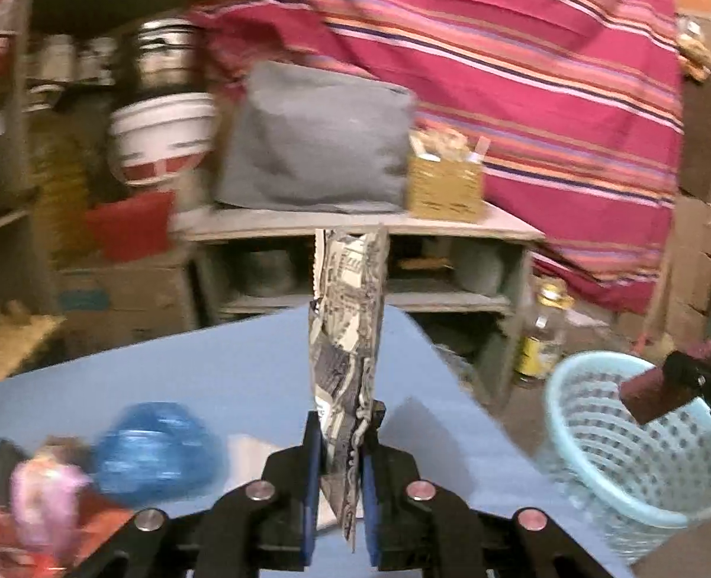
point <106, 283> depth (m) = 0.635
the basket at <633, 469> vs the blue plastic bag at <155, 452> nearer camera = blue plastic bag
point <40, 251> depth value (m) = 0.571
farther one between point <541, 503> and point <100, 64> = point <100, 64>
